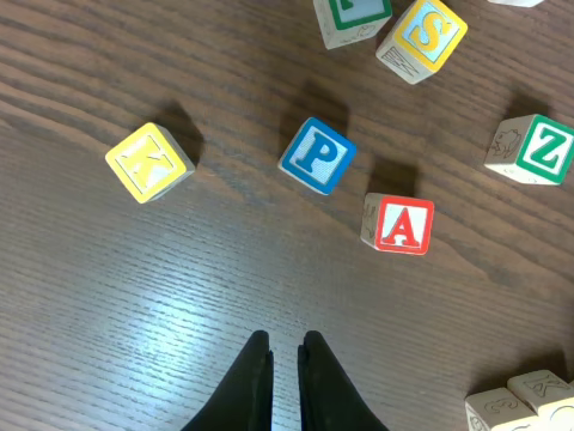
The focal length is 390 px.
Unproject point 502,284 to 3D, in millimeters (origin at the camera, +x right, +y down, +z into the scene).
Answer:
(137, 44, 247)

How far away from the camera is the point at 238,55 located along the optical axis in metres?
0.219

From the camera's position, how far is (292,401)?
9.63 inches

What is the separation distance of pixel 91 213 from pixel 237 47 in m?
0.126

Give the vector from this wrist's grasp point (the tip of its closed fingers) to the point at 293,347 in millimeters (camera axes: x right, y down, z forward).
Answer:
(6, 48, 145)

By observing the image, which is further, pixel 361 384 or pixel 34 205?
pixel 361 384

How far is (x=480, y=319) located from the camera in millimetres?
248

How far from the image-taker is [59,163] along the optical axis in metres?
0.217

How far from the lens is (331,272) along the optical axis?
0.778 ft

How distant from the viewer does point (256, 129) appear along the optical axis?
0.735ft

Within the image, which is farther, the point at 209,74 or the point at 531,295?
the point at 531,295

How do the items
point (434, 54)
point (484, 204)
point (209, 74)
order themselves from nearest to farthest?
point (434, 54)
point (209, 74)
point (484, 204)

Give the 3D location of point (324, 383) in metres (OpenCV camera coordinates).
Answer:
(0.007, 0.029, 0.068)

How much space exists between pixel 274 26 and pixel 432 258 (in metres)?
0.166

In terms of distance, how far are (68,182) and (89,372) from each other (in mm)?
115

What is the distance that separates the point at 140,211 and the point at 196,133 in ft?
0.182

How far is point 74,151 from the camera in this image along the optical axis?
0.713ft

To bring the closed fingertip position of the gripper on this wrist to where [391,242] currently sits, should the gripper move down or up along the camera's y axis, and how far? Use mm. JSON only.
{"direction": "up", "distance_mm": 20}

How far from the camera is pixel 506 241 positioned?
0.244 m

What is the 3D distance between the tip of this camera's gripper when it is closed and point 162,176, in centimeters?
12.7

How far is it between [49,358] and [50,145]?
0.126 m

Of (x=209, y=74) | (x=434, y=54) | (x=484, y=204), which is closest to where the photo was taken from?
(x=434, y=54)

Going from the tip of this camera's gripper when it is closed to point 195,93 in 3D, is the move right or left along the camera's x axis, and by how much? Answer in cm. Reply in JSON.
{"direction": "left", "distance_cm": 5.0}

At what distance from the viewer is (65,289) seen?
225 mm

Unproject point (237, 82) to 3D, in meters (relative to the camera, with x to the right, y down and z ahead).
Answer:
(-0.028, -0.076, 0.220)

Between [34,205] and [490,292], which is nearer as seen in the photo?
[34,205]

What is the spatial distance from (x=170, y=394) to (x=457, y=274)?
0.193m
